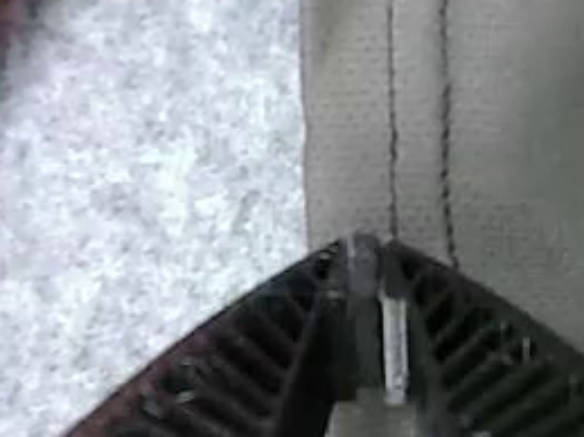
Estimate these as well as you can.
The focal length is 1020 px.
Prompt: Depth estimate for the spot at pixel x=120, y=311, please. No need to be exact. Write numbers in words.
Response: Fourteen centimetres

Prompt: Judging by depth only, is the spot at pixel x=258, y=43 nearer to the viewer than the spot at pixel x=506, y=357? (yes/no)
Response: No

Prompt: I want to know how far the spot at pixel x=262, y=224 is from the camera. No need to be exact. Write numbers in words.
Response: Fourteen centimetres

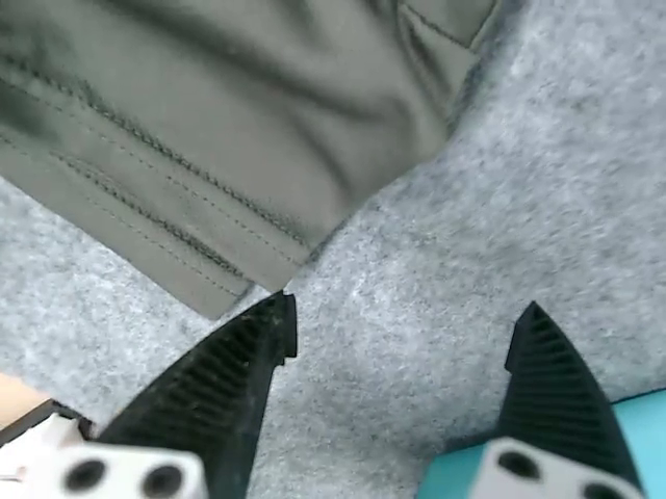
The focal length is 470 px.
Prompt: Depth estimate for the spot at pixel x=79, y=410, please. No need to be exact. Write numbers in words.
Response: Seventeen centimetres

Prompt: Judging by depth only, is the spot at pixel x=482, y=221 nearer to the viewer than the spot at pixel x=72, y=30? (yes/no)
Response: No

Prompt: I want to know how far the spot at pixel x=44, y=368 is from the camera. No need to be exact. Write numbers in words.
Response: Seventeen centimetres

